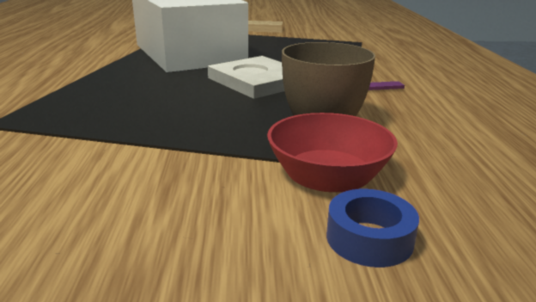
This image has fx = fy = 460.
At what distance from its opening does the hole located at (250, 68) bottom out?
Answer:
Approx. 0.4 centimetres.
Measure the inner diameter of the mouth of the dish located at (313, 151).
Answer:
Approx. 8.7 centimetres.
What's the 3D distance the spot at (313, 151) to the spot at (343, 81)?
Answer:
Approx. 6.2 centimetres.
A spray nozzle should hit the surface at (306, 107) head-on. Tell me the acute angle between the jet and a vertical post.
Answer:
Approx. 74 deg.
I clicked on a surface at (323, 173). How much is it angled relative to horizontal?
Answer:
Approx. 65 deg.
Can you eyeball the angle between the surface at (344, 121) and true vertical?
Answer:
Approx. 21 deg.
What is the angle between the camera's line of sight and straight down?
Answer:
Approx. 64 deg.
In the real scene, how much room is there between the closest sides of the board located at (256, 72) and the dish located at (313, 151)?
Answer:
Approx. 12.1 centimetres.
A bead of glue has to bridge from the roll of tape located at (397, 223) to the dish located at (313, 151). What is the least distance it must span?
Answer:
Approx. 1.3 centimetres.
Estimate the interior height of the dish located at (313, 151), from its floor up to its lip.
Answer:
Approx. 2.5 centimetres.
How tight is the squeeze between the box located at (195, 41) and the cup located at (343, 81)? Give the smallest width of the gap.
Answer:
Approx. 16.6 centimetres.
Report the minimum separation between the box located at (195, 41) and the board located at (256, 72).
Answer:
Approx. 2.4 centimetres.
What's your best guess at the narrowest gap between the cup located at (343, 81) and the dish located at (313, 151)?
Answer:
Approx. 1.6 centimetres.
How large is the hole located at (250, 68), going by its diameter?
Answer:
Approx. 4.0 centimetres.
